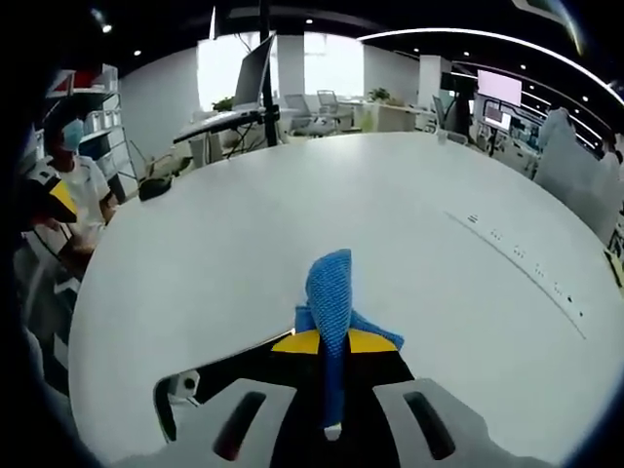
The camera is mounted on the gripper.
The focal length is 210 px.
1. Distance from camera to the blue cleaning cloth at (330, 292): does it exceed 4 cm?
Yes
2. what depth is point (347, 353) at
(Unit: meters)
Maybe 0.086 m.
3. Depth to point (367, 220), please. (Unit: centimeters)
About 23.6 cm from the camera.
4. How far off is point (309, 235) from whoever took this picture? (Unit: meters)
Around 0.218 m.
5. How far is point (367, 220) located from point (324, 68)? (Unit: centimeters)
My estimate is 500.7 cm.
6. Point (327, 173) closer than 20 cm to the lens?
No
